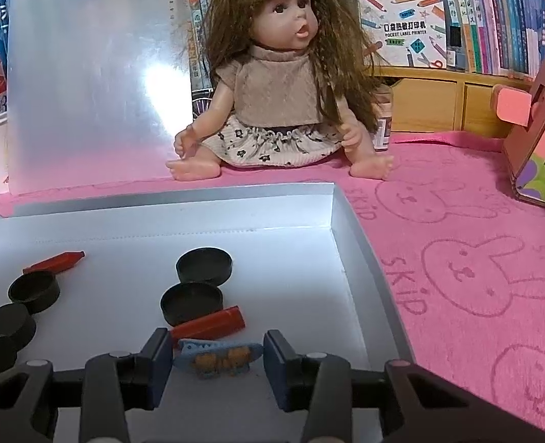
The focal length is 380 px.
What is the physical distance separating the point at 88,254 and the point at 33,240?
0.206ft

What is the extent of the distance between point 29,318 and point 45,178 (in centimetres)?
24.8

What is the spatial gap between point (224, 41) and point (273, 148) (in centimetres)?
12.2

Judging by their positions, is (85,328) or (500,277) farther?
(500,277)

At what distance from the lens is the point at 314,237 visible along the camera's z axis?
255 millimetres

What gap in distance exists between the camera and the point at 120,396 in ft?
0.222

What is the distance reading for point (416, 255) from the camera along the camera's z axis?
24.5 centimetres

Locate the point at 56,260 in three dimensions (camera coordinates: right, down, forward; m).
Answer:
(-0.145, 0.025, 0.226)

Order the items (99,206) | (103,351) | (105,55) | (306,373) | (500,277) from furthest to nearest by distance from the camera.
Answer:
(105,55) > (99,206) > (500,277) > (103,351) > (306,373)

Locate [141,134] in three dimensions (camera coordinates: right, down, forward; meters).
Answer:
(-0.139, -0.096, 0.387)

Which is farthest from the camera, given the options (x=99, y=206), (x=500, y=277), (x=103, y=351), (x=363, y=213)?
(x=363, y=213)

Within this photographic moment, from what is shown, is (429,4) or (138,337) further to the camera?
(429,4)

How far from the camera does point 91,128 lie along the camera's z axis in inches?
14.88

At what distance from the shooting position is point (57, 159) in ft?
1.217

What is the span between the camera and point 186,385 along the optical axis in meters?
0.154

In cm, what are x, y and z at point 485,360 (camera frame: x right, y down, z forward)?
(11.1, 6.7, 16.2)

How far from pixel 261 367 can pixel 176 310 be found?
5.6 centimetres

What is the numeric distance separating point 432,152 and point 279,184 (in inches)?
9.91

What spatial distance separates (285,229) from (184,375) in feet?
0.429

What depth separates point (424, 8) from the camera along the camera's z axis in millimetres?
396

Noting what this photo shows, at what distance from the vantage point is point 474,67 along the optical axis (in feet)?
1.409

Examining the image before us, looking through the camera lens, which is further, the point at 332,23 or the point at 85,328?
the point at 332,23

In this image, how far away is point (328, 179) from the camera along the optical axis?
352 mm
